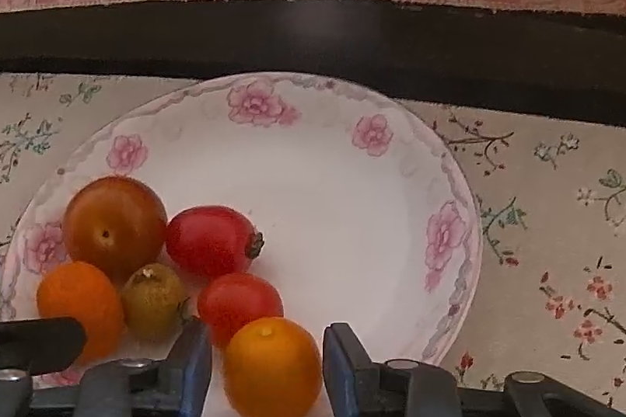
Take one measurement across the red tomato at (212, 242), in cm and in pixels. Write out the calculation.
Actual size ≈ 3.7 cm
Edge pixels: (165, 242), (262, 242)
Apparent size = 262 - 165 = 97 px
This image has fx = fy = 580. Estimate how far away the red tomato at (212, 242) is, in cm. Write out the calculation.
Depth = focal length · actual size / apparent size = 580 · 3.7 / 97 = 22.1 cm
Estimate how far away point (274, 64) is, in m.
0.303
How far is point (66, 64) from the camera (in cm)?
36.0
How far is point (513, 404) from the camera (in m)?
0.081
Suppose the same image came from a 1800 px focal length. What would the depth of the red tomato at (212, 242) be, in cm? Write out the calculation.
Depth = focal length · actual size / apparent size = 1800 · 3.7 / 97 = 68.7 cm
